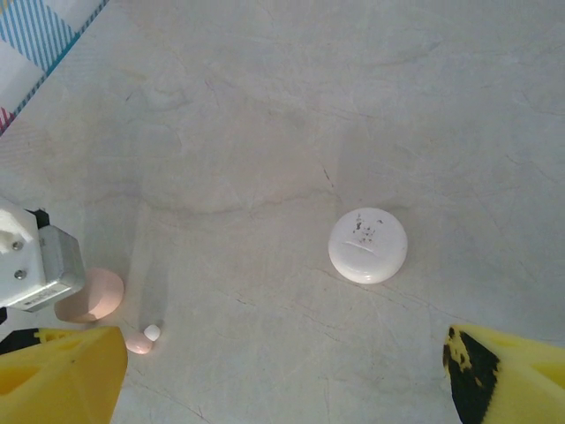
Query: The tiny pink earbud at 139,344 closer than 60 cm to the lens?
Result: yep
Query: Tell me the distance from the viewpoint to the surface at 488,172. Give it in centimeters.
Result: 22.2 cm
Query: From the camera's point of view, which is nearer: the surface at 179,162 or the white round case at 368,245?
Result: the white round case at 368,245
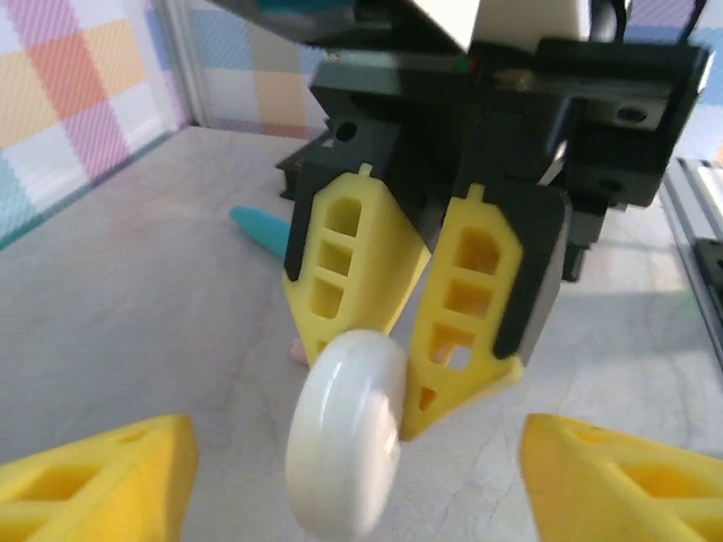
Query: The surface at 227,250 closer than 29 cm to the lens?
Result: nope
Query: Tell me the distance from the viewpoint to the surface at 71,425. Give it in centimeters.
Result: 32.1 cm
Query: From the camera's point of view, which is nearer: the surface at 372,75 or the teal strip at 262,229?
Result: the surface at 372,75
